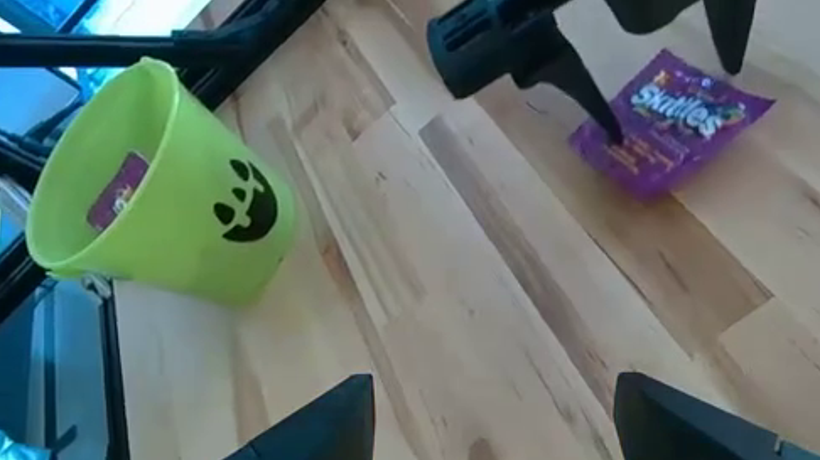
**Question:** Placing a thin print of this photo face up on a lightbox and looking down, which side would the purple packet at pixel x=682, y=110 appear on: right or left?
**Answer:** right

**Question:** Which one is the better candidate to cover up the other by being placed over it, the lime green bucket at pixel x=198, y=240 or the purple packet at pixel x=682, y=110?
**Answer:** the lime green bucket

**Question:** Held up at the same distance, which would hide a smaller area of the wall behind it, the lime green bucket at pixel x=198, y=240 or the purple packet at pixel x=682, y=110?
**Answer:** the purple packet

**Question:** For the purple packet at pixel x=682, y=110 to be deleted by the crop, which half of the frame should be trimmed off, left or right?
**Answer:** right

